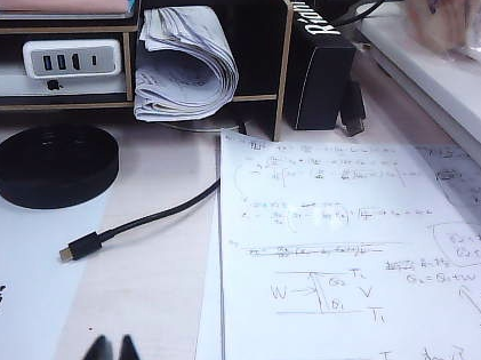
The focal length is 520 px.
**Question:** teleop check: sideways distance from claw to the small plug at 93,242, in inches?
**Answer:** left by 1.7 in

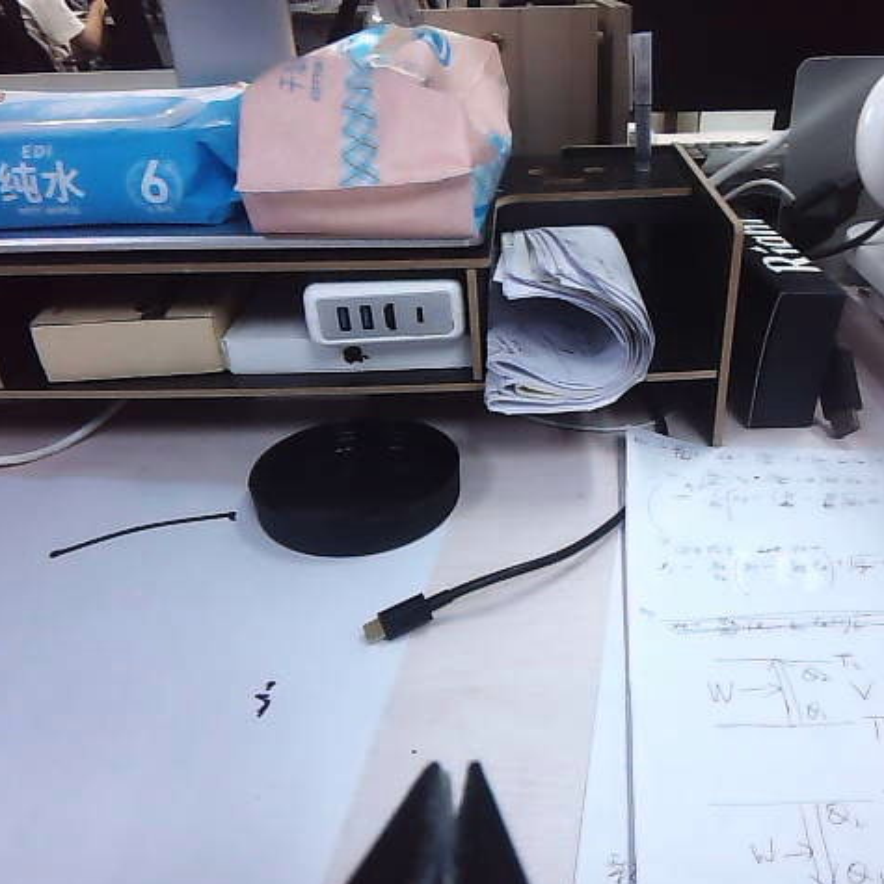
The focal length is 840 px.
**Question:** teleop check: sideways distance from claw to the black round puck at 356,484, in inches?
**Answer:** left by 3.3 in

